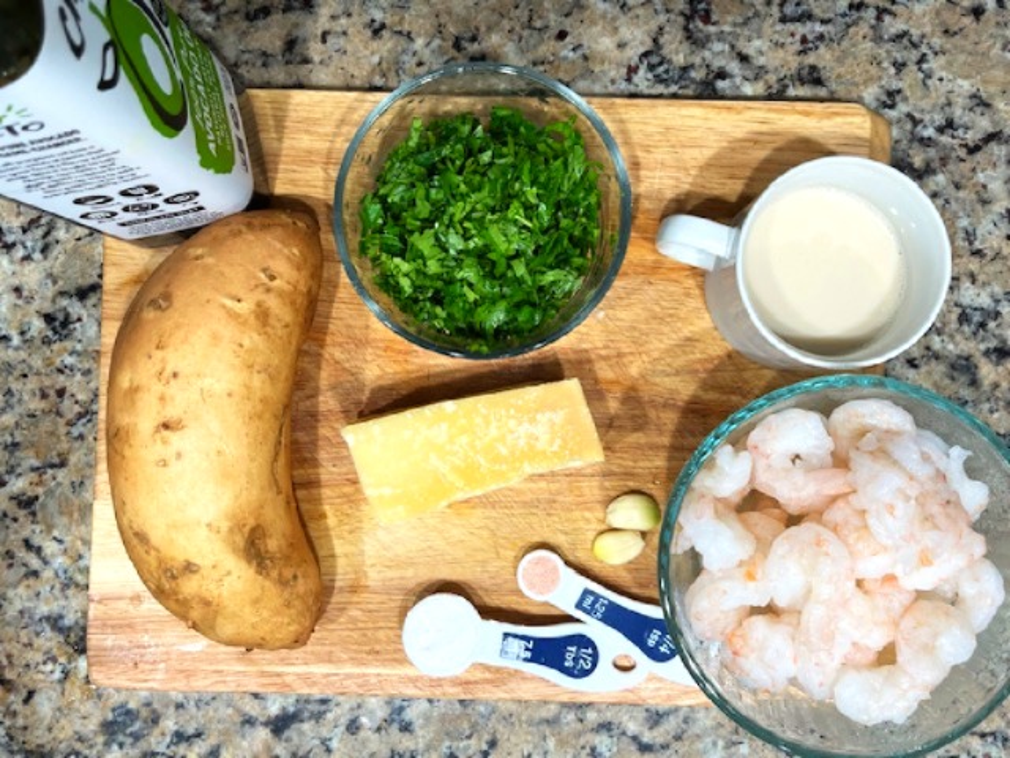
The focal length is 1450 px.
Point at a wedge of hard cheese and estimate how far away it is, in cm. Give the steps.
Pixel: (471, 446)
Endpoints: (357, 471), (591, 417)
Span in the image = √((591 − 357)² + (471 − 417)²) = 240 px
Actual span ≈ 9.6 cm
Distance from the camera = focal length × actual span ÷ span in the image = 1450 × 9.6 ÷ 240 = 58.0 cm
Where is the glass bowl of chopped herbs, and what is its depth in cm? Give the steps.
Pixel: (482, 210)
Endpoints: (343, 261), (620, 160)
Span in the image = √((620 − 343)² + (261 − 160)²) = 295 px
Actual span ≈ 11.7 cm
Distance from the camera = focal length × actual span ÷ span in the image = 1450 × 11.7 ÷ 295 = 57.5 cm
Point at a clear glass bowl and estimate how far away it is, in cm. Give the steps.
Pixel: (478, 101)
Endpoints: (346, 155), (630, 221)
Span in the image = √((630 − 346)² + (221 − 155)²) = 292 px
Actual span ≈ 11.7 cm
Distance from the camera = focal length × actual span ÷ span in the image = 1450 × 11.7 ÷ 292 = 58.1 cm
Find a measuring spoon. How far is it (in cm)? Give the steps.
Pixel: (516, 646)
Endpoints: (403, 630), (646, 668)
Span in the image = √((646 − 403)² + (668 − 630)²) = 246 px
Actual span ≈ 10.0 cm
Distance from the camera = focal length × actual span ÷ span in the image = 1450 × 10.0 ÷ 246 = 58.9 cm
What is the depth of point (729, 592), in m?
0.528
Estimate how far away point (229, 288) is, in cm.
55.0
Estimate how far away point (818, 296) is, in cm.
56.2
